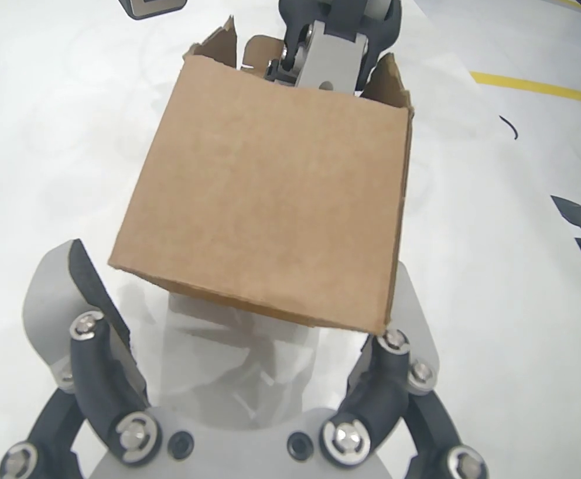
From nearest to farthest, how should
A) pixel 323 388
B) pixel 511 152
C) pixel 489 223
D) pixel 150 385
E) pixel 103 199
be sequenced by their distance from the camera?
pixel 150 385 → pixel 323 388 → pixel 103 199 → pixel 489 223 → pixel 511 152

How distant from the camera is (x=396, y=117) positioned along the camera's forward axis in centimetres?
9.7

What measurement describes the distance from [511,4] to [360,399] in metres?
3.399

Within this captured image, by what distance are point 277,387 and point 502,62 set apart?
228.6cm

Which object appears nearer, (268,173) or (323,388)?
(268,173)

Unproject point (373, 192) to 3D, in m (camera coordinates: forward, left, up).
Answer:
(0.088, -0.024, 0.014)

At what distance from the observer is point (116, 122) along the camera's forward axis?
19.5 centimetres

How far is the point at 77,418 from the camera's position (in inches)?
2.63

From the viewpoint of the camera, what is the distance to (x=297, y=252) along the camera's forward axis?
7.9cm

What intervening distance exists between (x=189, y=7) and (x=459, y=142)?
0.311 metres

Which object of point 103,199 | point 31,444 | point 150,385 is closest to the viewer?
point 31,444

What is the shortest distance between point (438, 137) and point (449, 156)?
2.3 cm

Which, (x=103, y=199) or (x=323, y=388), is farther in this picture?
(x=103, y=199)

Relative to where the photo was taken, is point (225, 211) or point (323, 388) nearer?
point (225, 211)

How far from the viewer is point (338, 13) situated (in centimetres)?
9.7

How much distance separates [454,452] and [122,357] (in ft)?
0.286

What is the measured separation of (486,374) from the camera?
0.551ft

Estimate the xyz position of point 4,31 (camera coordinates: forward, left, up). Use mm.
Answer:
(221, 279, 210)

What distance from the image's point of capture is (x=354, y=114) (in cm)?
9.5

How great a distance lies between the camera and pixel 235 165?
0.083 meters

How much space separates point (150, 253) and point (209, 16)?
33.2 cm

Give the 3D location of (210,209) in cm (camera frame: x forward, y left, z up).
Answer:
(7.8, 2.3, 0.8)

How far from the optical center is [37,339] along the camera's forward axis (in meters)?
0.066
